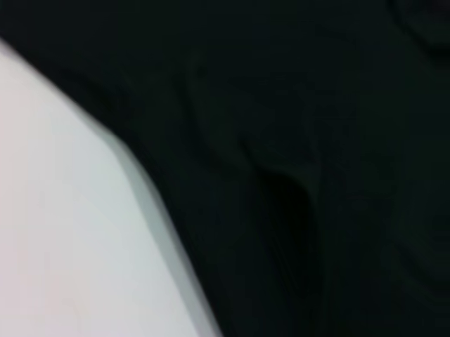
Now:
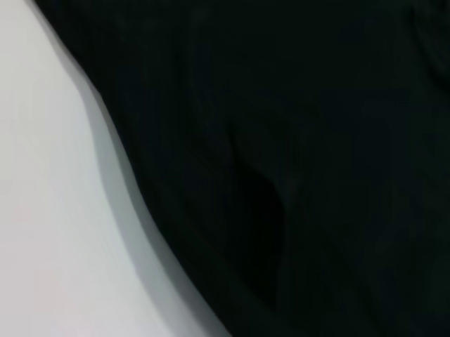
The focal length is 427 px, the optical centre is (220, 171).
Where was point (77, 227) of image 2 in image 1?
[136, 254]
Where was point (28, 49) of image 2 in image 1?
[63, 124]
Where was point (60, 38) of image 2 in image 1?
[86, 109]
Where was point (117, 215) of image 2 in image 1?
[167, 237]
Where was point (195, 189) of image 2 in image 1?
[229, 200]
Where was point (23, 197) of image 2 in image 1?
[86, 240]
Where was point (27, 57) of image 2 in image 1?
[63, 130]
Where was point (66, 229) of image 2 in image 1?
[127, 258]
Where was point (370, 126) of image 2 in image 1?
[380, 109]
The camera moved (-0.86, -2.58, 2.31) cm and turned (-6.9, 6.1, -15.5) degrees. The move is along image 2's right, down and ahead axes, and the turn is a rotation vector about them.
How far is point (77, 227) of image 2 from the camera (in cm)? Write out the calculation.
Match in image 1: (136, 254)
Lens distortion: small
With the camera's turn undone = (136, 254) rotated by (6.9, -6.1, 15.5) degrees = (77, 172)
Parallax in y = 172 - 227 = -55 px
Pixels from centre = 172 - 171 = 1 px
Depth = (focal length * move down - pixels from centre * move ahead) / parallax = (427 * (-2.58) - 1 * 2.31) / (-55) = (-1101.66 - 2.31) / (-55) = -1103.97 / (-55) = 20.1 cm
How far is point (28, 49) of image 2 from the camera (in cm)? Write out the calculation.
Match in image 1: (63, 124)
Lens distortion: small
With the camera's turn undone = (63, 124) rotated by (6.9, -6.1, 15.5) degrees = (32, 18)
Parallax in y = 18 - 49 = -31 px
Pixels from centre = 18 - 171 = -153 px
Depth = (focal length * move down - pixels from centre * move ahead) / parallax = (427 * (-2.58) - (-153) * 2.31) / (-31) = (-1101.66 - (-353.43)) / (-31) = -748.23 / (-31) = 24.1 cm
